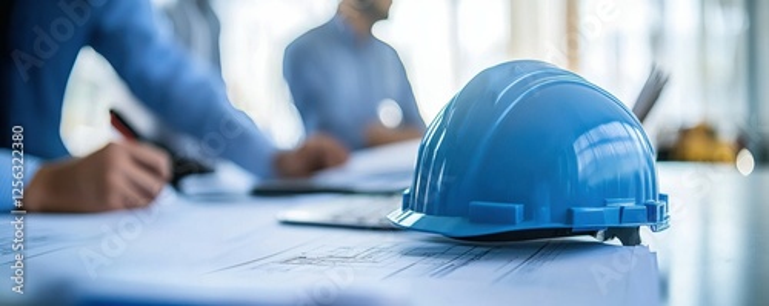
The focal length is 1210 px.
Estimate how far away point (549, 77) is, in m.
1.258
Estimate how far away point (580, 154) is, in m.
1.230
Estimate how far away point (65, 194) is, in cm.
156.0
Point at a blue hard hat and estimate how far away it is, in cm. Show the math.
Location: (532, 162)
Opposite edges: (419, 162), (652, 162)
Apparent size = 652 - 419 = 233 px
True size ~ 24.0 cm
Distance = focal length * true size / apparent size = 1210 * 24.0 / 233 = 124.6 cm
